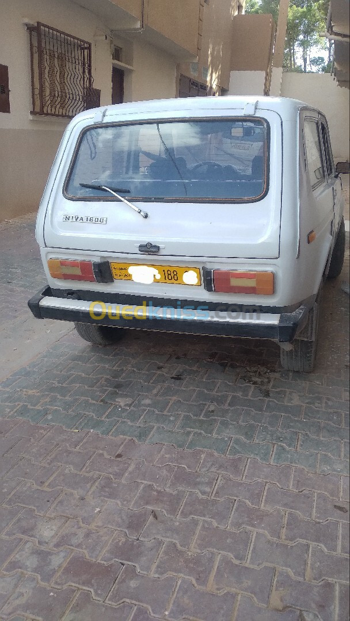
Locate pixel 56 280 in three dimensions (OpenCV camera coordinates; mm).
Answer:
(-826, -206, 3428)

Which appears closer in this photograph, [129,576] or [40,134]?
[129,576]

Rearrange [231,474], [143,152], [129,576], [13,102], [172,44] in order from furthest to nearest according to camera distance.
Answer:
[172,44]
[13,102]
[143,152]
[231,474]
[129,576]

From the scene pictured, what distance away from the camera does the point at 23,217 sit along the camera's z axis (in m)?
9.20

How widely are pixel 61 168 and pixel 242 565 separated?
2678 mm

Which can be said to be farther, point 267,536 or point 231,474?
point 231,474

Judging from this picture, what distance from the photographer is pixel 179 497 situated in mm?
2566

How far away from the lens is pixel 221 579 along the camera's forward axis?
2092 millimetres

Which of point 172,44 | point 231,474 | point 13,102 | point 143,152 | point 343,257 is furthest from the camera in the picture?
point 172,44

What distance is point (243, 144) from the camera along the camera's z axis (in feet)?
9.96

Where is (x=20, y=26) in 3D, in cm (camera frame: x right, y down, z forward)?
(-256, -472, 818)

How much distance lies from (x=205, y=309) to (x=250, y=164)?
92 centimetres

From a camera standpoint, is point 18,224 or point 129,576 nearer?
point 129,576

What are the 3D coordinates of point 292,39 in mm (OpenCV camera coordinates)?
(942, -2177, 3967)

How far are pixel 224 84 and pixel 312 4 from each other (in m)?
19.9

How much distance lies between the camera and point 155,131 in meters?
3.27

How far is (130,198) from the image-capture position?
318 cm

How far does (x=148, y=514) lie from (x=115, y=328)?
2.03 metres

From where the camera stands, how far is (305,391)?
3465 millimetres

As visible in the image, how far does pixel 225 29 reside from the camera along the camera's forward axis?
61.1 feet

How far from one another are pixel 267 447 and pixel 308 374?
942 mm

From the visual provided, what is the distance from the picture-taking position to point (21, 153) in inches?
350

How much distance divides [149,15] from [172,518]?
36.6ft
